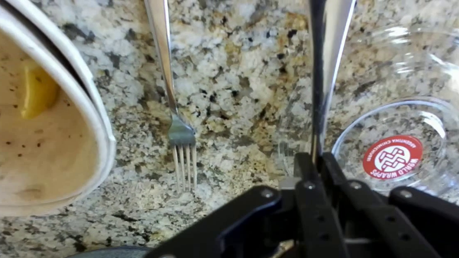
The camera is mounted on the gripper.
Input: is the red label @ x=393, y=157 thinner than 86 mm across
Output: Yes.
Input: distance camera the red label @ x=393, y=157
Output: 271 mm.
